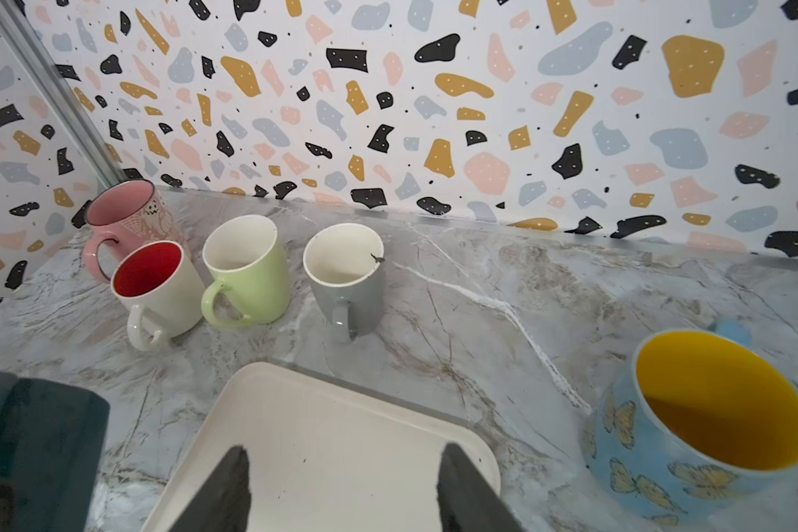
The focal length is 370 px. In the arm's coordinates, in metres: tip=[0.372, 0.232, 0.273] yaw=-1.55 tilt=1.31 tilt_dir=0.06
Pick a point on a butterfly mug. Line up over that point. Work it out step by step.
Butterfly mug: at (696, 428)
Going straight down, the gripper lands: below the image
Offset right in the image ≈ 0.230 m
Offset up in the image ≈ 0.090 m
Image right, in the arm's axes = (cos(yaw), sin(yaw)) = (cos(-1.55), sin(-1.55)) = (0.021, -1.000)
Image up, in the arm's axes = (-sin(yaw), cos(yaw)) = (1.000, 0.021)
Move = offset right × image right + offset up × image up = 0.230 × (0.021, -1.000) + 0.090 × (1.000, 0.021) = (0.095, -0.228) m
Goal = tip + move = (0.372, 0.232) + (0.095, -0.228) = (0.467, 0.004) m
Distance to move = √(0.095² + (-0.228)²) = 0.247 m
Already lined up (within 0.02 m)? 0.247 ≥ 0.02, so no
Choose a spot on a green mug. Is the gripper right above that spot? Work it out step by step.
Green mug: at (245, 274)
Going straight down, the gripper lands: below the image
Offset right in the image ≈ -0.128 m
Offset up in the image ≈ 0.232 m
Image right, in the arm's axes = (cos(yaw), sin(yaw)) = (cos(-1.55), sin(-1.55)) = (0.021, -1.000)
Image up, in the arm's axes = (-sin(yaw), cos(yaw)) = (1.000, 0.021)
Move = offset right × image right + offset up × image up = -0.128 × (0.021, -1.000) + 0.232 × (1.000, 0.021) = (0.229, 0.133) m
Goal = tip + move = (0.372, 0.232) + (0.229, 0.133) = (0.601, 0.365) m
Distance to move = √(0.229² + 0.133²) = 0.265 m
Lined up (within 0.02 m)? 0.265 ≥ 0.02, so no
